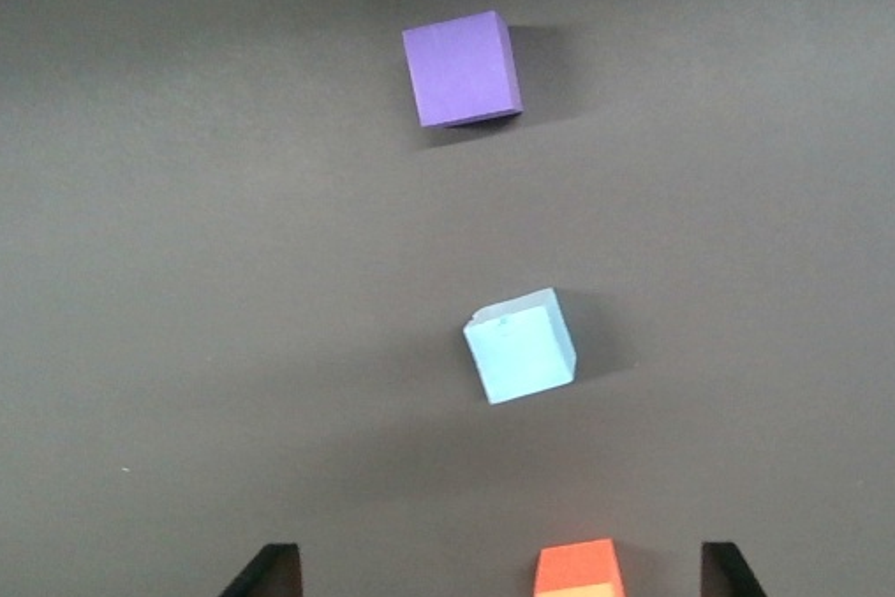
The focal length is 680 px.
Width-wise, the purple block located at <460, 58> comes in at 2.5 in.
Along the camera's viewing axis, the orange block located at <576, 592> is 20.4 in out.
